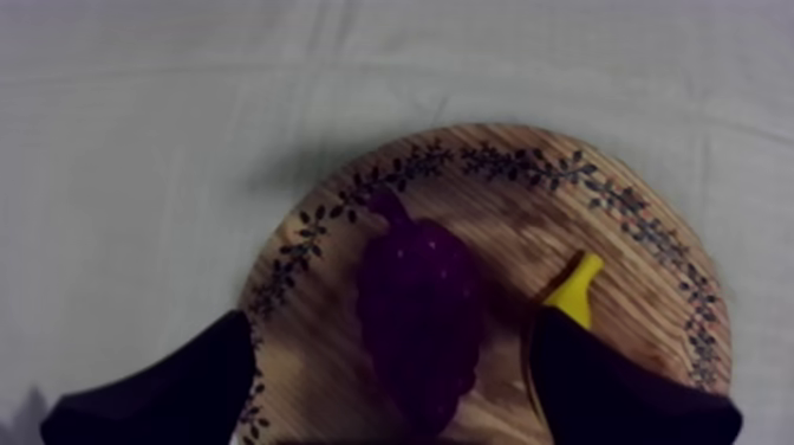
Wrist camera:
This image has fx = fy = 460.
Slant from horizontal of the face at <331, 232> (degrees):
4°
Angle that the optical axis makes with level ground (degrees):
80°
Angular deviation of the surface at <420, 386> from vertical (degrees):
71°
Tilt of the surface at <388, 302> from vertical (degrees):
77°
